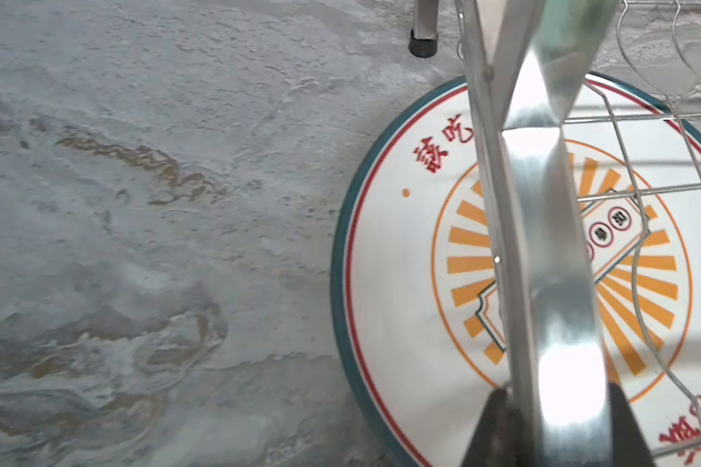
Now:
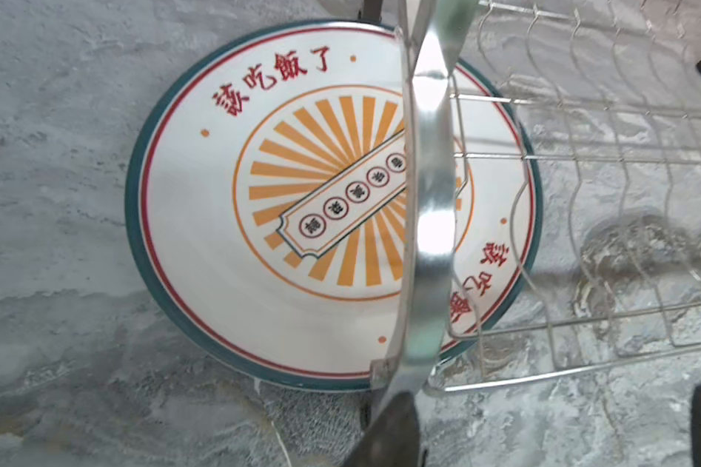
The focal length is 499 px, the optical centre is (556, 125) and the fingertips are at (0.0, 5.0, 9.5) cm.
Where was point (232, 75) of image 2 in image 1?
[432, 127]
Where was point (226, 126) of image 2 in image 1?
[425, 185]
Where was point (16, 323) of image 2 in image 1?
[253, 390]
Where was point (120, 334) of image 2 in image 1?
[350, 403]
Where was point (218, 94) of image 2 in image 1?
[419, 148]
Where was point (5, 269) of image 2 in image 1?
[238, 330]
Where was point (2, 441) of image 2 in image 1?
out of view
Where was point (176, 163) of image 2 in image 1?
[379, 227]
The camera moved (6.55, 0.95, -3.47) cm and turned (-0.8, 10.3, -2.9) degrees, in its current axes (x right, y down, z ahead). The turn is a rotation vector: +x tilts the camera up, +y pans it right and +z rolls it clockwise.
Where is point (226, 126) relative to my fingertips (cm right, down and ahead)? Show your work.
In image 1: (425, 185)
Lens distortion: small
Corrected for the turn = (425, 185) rotated by (0.8, -10.3, 2.9) degrees = (321, 172)
Parallax in x = 321 − 226 = 95 px
Pixels from centre = 321 − 556 = -235 px
Depth = (focal length × move right − pixels from centre × move ahead) / parallax = (499 × 6.55 − (-235) × (-3.47)) / 95 = (3268.45 − 815.45) / 95 = 2453 / 95 = 25.8 cm
Right of the camera = (x − centre x) × depth / focal length = (226 − 556) × 25.8 / 499 = -17.1 cm
Down from the camera = (y − centre y) × depth / focal length = (126 − 125) × 25.8 / 499 = 0.1 cm
From the fingertips = (right, down, depth) − fingertips = (-17.1, 0.1, 25.8) − (0.0, 5.0, 9.5) = (-17.1, -4.9, 16.3) cm
If I closed now, would that point be between the fingertips? no
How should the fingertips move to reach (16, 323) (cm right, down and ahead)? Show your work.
In image 1: (253, 390)
Lens distortion: small
Corrected for the turn = (253, 390) rotated by (0.8, -10.3, 2.9) degrees = (101, 398)
Parallax in x = 101 − 16 = 85 px
Pixels from centre = 101 − 556 = -455 px
Depth = (focal length × move right − pixels from centre × move ahead) / parallax = (499 × 6.55 − (-455) × (-3.47)) / 85 = (3268.45 − 1578.85) / 85 = 1689.6 / 85 = 19.9 cm
Right of the camera ≈ -21.6 cm
Down from the camera ≈ 7.4 cm
From the fingertips = (right, down, depth) − fingertips = (-21.6, 7.4, 19.9) − (0.0, 5.0, 9.5) = (-21.6, 2.4, 10.4) cm
If I closed now, would that point be between the fingertips? no
